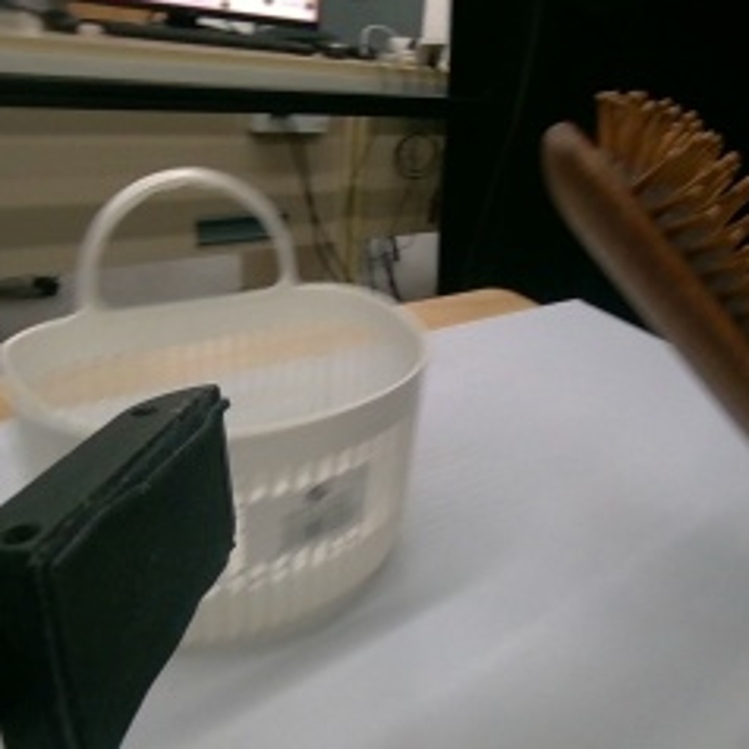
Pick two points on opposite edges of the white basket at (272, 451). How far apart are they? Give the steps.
Real size ≈ 16.5 cm
Opposite edges: (77, 299), (389, 553)
Size in the image = √((389 - 77)² + (553 - 299)²) = 402 px
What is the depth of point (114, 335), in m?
0.282
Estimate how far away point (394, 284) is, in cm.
195.0
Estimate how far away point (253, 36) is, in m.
1.559
